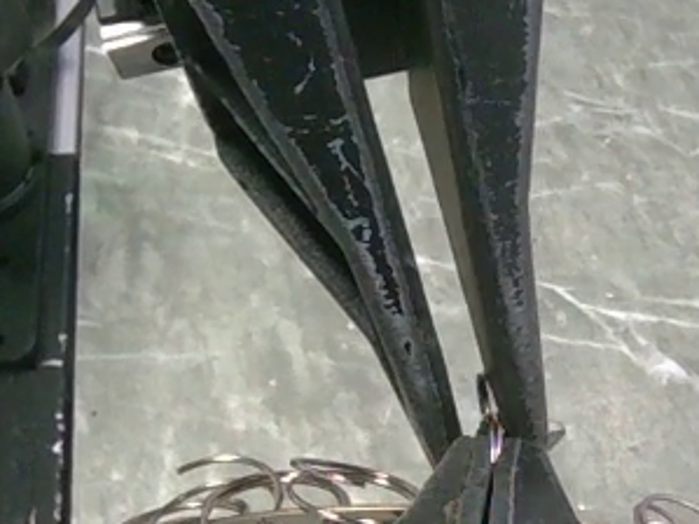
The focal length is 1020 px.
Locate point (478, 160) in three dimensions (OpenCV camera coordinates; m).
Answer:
(0.018, -0.014, 0.138)

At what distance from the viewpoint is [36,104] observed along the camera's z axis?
53.2 centimetres

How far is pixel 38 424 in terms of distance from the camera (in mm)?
439

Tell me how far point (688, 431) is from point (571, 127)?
187 millimetres

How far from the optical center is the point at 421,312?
14.7 centimetres

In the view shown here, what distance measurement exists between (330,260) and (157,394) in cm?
29.9

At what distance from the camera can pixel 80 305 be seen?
475 mm

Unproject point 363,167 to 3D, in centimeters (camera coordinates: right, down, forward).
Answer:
(0.2, -1.2, 13.9)

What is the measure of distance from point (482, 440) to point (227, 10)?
65mm

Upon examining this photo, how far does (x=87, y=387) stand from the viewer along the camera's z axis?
1.481 ft

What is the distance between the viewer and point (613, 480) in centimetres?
42.7

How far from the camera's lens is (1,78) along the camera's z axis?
456 millimetres

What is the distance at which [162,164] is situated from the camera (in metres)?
0.523

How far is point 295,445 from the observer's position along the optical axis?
1.431 ft

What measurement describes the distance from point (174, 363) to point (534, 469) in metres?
0.347

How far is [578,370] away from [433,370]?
0.327m

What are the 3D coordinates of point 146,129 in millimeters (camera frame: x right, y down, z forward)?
(-97, -64, 535)
